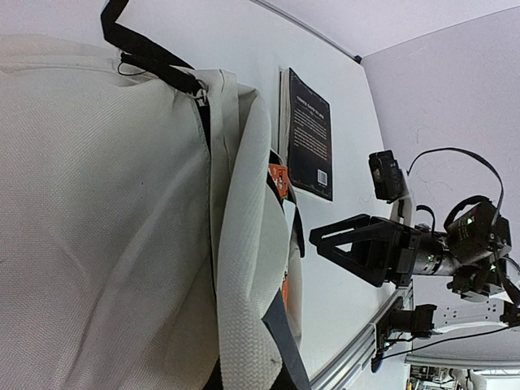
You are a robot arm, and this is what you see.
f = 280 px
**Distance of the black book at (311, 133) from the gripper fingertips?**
42.2 centimeters

